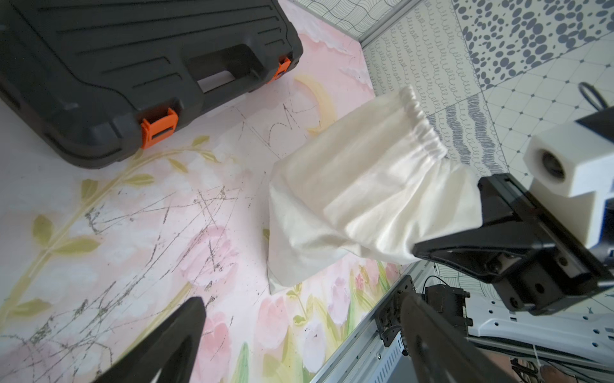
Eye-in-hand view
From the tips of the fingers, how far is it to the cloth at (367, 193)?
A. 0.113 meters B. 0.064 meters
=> A
